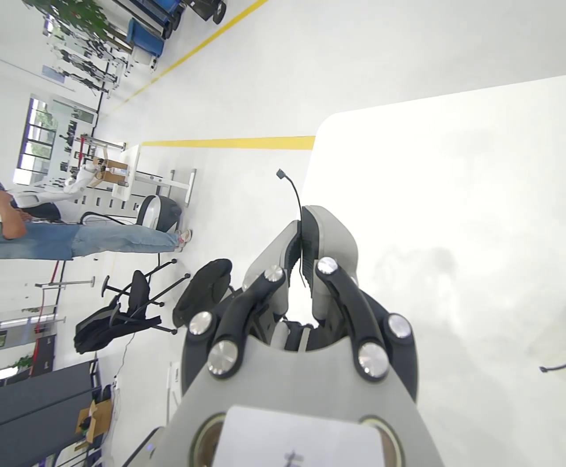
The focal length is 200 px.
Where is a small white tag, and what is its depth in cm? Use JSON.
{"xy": [256, 437], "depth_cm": 4.4}
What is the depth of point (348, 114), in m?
0.448
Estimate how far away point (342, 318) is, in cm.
7.4
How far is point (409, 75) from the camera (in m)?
1.045
